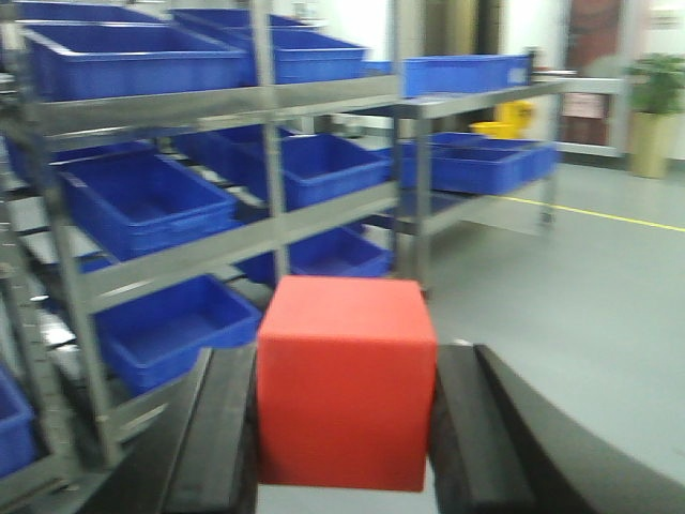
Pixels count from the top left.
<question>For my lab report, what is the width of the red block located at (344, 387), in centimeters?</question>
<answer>Something like 3.2 cm.</answer>
